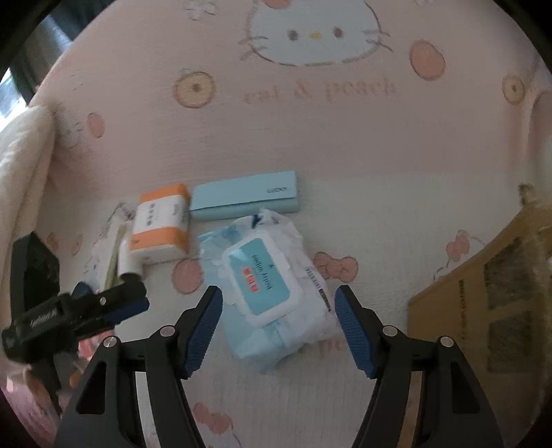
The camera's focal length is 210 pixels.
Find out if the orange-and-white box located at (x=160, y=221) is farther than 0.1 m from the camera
yep
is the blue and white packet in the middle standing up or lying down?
lying down
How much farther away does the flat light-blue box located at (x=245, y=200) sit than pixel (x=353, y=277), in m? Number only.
0.047
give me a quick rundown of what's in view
A few small packaged items, including an orange-and-white box, a blue box and a clear plastic packet, lie on a pink cartoon-cat fabric. A brown box stands at the right edge. Black gripper parts reach in from the bottom and the left.
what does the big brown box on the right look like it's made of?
cardboard
